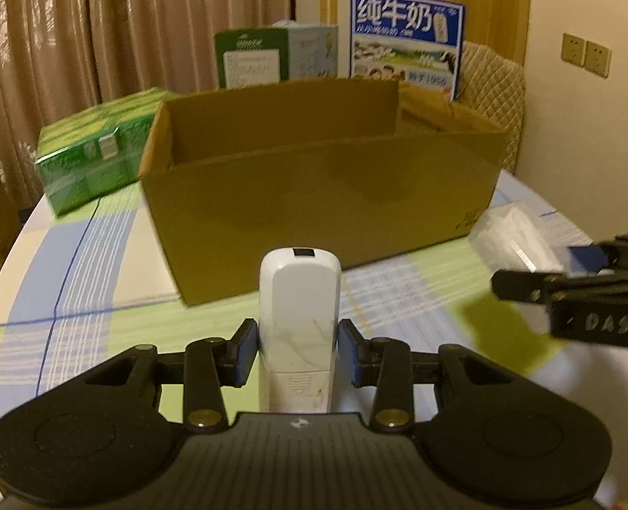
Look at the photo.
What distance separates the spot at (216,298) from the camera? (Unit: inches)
10.5 in
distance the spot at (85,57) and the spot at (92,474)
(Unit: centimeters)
152.4 cm
